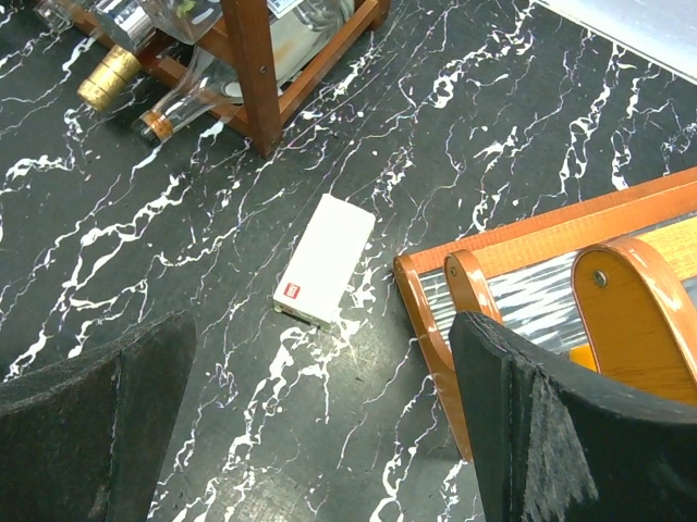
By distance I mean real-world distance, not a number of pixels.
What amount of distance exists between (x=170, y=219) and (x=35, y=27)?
279 mm

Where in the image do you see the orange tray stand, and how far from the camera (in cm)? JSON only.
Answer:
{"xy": [540, 233], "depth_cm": 31.0}

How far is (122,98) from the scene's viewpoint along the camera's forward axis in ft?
1.64

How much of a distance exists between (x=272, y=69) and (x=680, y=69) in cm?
49.3

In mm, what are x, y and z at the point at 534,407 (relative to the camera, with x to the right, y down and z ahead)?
(36, 28, 90)

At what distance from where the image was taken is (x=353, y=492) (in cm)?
40.3

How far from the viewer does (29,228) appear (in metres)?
0.45

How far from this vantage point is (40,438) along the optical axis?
0.233 ft

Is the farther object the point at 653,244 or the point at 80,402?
the point at 653,244

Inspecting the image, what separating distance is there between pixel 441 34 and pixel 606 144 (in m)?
0.22

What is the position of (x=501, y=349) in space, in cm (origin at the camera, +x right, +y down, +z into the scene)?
(3.5, 2.0, 10.8)

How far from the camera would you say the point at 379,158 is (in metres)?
0.50

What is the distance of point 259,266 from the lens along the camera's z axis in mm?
456

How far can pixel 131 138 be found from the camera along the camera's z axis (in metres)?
0.49

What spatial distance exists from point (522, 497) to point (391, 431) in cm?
34.1

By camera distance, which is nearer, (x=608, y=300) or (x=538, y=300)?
(x=608, y=300)

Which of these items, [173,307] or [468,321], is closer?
[468,321]

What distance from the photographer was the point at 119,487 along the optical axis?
9.7cm

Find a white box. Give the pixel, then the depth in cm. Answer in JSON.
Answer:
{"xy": [326, 260], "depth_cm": 42.4}
